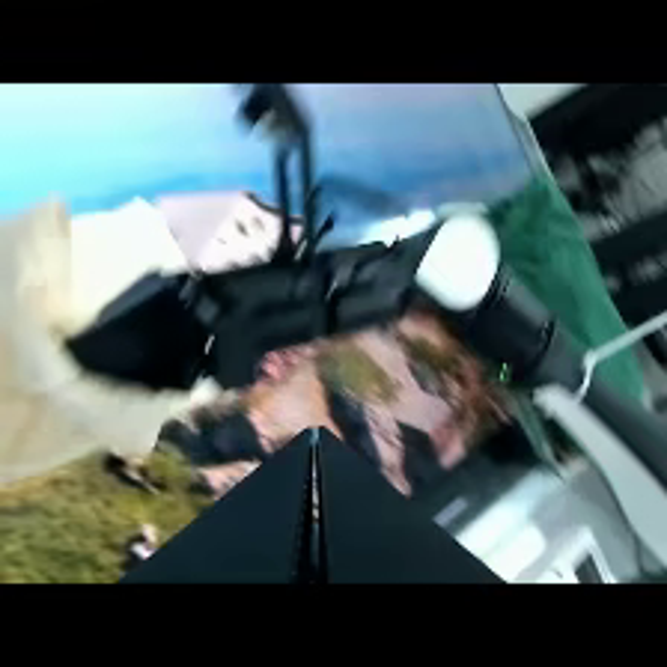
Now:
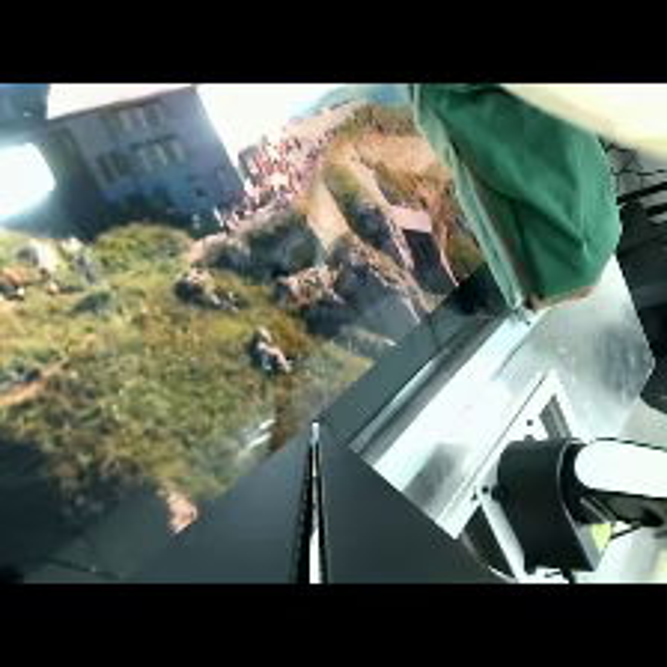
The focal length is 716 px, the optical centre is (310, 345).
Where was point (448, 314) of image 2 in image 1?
[474, 454]
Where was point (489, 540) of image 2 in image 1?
out of view
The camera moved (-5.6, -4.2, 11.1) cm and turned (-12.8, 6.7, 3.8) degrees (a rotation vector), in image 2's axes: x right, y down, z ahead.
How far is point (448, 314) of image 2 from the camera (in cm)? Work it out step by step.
In image 1: (474, 454)
Lens distortion: small
With the camera's turn undone = (474, 454) rotated by (12.8, -6.7, -3.8) degrees = (388, 284)
Shift in x = 388 − 448 = -60 px
Pixels from centre = 388 − 310 = 78 px
Depth = (focal length × move right − pixels from centre × move ahead) ÷ shift = (716 × (-5.6) − 78 × 11.1) ÷ (-60) = (-4009.6 − 865.8) ÷ (-60) = -4875.4 ÷ (-60) = 81.3 cm
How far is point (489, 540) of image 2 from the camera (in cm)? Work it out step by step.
In image 1: out of view, so can't triangulate
Depth by eye ≈ 75.5 cm
